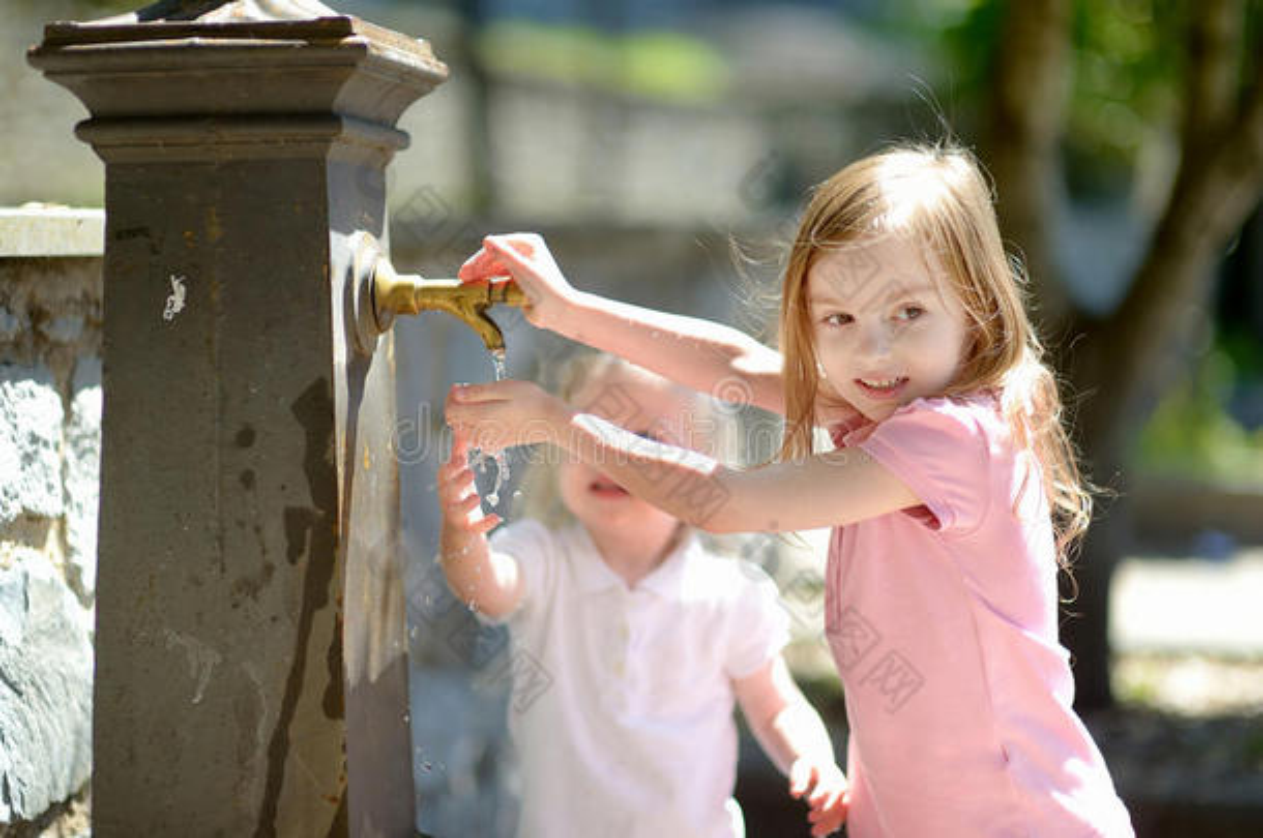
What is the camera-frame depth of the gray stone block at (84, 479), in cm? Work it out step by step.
Opposite edges: (84, 357), (83, 597)
True span across the line of sight ≈ 35.2 cm
Apparent span = sqrt((84 - 83)^2 + (597 - 357)^2) = 240 px
Focal length ≈ 3180 px
Depth = focal length * true span / apparent span = 3180 * 35.2 / 240 = 466.4 cm
